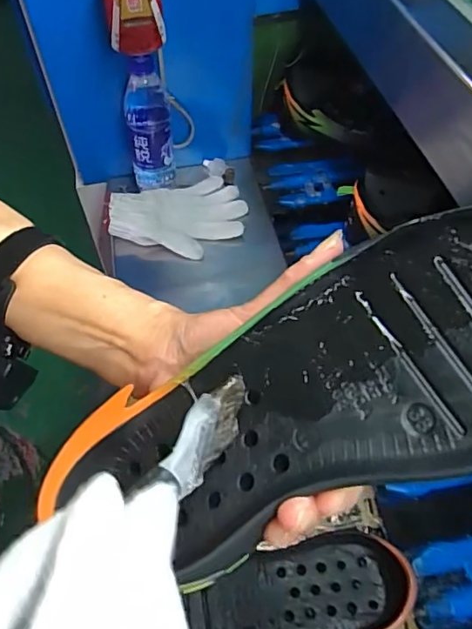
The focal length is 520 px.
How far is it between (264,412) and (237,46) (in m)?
0.584

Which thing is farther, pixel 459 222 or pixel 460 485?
pixel 460 485

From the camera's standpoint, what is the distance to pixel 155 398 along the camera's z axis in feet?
0.912

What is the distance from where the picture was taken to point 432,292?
241mm

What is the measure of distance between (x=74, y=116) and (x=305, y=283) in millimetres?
592

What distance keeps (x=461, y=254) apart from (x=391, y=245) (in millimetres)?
29

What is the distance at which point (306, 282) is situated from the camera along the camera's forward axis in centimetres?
25.5

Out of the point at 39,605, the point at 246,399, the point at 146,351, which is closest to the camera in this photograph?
the point at 39,605

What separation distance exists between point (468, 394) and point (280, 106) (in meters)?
0.797

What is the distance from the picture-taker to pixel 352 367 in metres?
0.250

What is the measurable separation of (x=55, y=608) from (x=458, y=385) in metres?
0.166

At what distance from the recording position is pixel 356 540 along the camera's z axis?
526 millimetres

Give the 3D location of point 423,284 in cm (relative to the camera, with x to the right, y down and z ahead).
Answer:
(8.2, -1.6, 24.3)

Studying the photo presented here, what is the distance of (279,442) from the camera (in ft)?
0.825

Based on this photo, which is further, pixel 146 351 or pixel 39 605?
pixel 146 351

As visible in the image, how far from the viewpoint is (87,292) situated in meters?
0.310

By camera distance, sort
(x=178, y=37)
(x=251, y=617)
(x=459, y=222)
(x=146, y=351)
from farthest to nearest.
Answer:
(x=178, y=37), (x=251, y=617), (x=146, y=351), (x=459, y=222)

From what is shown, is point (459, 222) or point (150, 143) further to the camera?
point (150, 143)

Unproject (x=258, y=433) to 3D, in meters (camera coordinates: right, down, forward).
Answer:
(0.008, 0.051, 0.257)

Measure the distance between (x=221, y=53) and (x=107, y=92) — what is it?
0.171 metres

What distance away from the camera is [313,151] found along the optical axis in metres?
0.859

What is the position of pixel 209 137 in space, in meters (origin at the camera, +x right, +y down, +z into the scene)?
(-0.045, -0.291, 0.804)

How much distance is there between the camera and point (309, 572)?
0.523 metres
